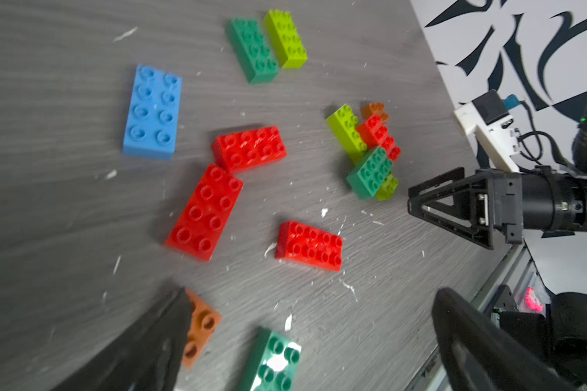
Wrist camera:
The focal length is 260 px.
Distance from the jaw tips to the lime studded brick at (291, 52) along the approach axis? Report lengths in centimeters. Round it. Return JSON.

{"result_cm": 27}

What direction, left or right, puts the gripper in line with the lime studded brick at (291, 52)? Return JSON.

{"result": "left"}

